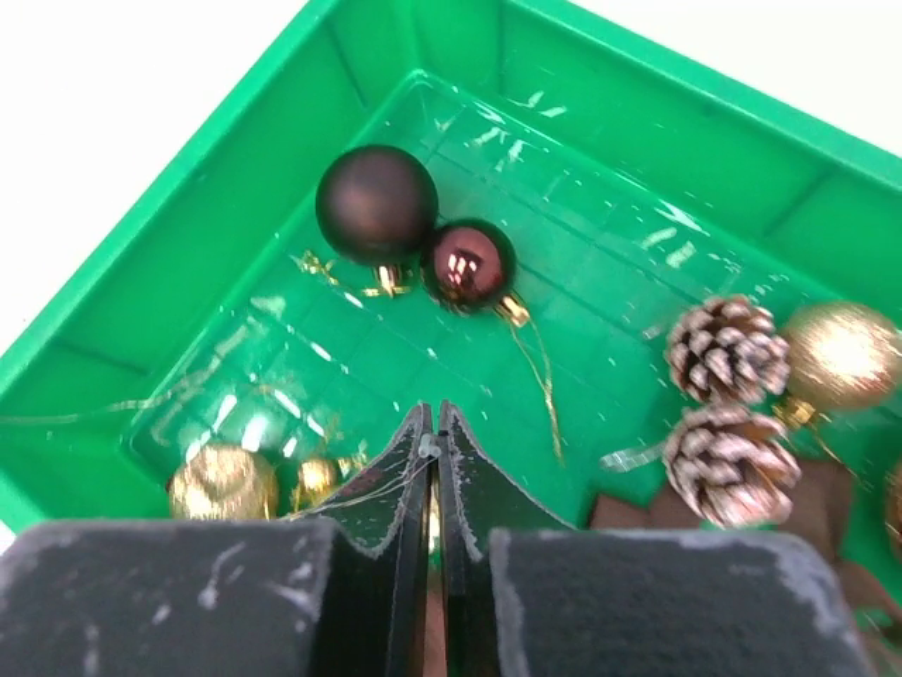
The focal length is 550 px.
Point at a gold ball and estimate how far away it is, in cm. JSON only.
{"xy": [842, 357], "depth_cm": 17.7}
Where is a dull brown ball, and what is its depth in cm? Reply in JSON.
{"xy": [377, 205], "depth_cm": 19.9}
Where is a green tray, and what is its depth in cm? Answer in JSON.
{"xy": [171, 240], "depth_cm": 20.0}
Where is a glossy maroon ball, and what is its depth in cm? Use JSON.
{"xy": [468, 263], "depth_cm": 20.0}
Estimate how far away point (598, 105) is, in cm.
20.7
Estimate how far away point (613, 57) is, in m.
0.185
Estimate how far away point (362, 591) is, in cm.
4.0
